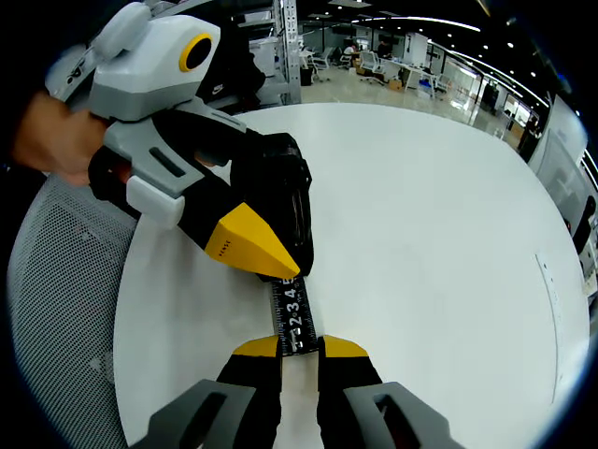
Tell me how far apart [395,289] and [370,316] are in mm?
31

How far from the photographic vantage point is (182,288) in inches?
5.88

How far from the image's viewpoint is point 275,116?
0.357m

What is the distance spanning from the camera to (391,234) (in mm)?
171

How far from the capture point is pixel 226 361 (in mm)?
117

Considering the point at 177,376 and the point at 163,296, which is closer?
the point at 177,376

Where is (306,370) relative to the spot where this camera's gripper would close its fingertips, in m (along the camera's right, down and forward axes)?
(0.000, 0.028, -0.013)

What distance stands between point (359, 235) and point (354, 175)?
3.56 inches

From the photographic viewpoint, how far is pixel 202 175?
0.095 metres

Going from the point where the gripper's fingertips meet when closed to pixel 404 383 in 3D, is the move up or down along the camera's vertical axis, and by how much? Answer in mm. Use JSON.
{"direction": "down", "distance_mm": 41}

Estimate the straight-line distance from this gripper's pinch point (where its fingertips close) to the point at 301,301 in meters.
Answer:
0.020

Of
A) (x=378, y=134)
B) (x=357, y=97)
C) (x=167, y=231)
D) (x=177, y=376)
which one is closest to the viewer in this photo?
(x=177, y=376)

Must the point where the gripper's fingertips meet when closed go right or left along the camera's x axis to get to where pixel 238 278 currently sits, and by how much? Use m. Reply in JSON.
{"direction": "left", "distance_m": 0.055}

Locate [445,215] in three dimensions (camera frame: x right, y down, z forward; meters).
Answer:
(0.165, -0.026, 0.182)

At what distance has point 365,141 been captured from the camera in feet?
0.905

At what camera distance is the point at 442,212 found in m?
0.184

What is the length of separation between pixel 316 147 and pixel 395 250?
7.47 inches

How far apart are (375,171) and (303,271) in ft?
0.546

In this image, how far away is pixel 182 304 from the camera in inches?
5.55

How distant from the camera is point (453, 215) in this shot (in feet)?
0.597

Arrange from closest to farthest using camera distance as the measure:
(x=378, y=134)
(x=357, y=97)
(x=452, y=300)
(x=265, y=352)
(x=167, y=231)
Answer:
(x=265, y=352) < (x=452, y=300) < (x=167, y=231) < (x=378, y=134) < (x=357, y=97)

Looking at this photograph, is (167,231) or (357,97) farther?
(357,97)

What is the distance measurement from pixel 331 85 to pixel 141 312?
402.6cm

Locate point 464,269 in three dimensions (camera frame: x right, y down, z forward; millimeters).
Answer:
(159, 30, 142)

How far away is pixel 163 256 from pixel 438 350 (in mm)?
265

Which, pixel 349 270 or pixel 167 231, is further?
pixel 167 231

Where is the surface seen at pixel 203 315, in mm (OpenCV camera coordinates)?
(-78, 61, 136)
